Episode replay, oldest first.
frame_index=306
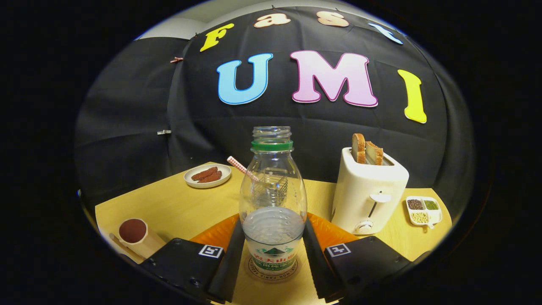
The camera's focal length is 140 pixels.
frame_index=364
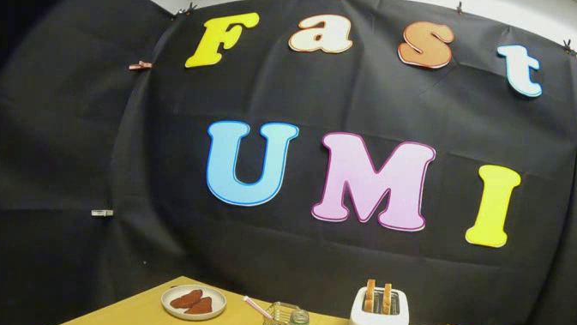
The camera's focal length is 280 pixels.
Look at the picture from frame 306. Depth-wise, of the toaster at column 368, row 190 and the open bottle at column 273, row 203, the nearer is the open bottle.
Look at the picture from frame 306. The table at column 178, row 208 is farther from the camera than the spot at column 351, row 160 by 82 millimeters.
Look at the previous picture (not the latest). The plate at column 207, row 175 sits 502 millimeters from the camera.
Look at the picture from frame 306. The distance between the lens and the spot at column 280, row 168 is 99 millimeters.
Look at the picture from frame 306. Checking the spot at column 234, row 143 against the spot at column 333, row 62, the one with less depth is the spot at column 333, row 62.
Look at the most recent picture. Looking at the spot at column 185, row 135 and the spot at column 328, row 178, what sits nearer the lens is the spot at column 328, row 178.
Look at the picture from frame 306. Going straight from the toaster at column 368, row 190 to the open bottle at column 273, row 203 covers 151 millimeters.
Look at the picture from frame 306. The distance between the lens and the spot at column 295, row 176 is 104 millimeters.
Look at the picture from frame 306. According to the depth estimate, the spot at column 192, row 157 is 833 millimeters from the camera.
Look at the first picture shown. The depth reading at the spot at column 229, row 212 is 303 millimeters.
